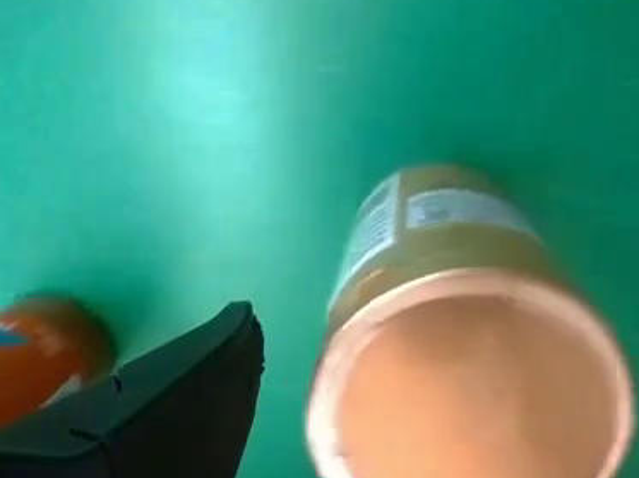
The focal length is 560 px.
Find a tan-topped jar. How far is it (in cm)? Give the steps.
Position in the image: (468, 370)
Endpoints: (328, 331), (633, 396)
Apparent size = √((633 − 328)² + (396 − 331)²) = 312 px
True size ≈ 5.5 cm
Depth = focal length × true size / apparent size = 560 × 5.5 / 312 = 9.9 cm
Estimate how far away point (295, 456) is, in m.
0.238
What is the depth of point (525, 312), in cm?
9.5
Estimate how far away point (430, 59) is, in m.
0.186
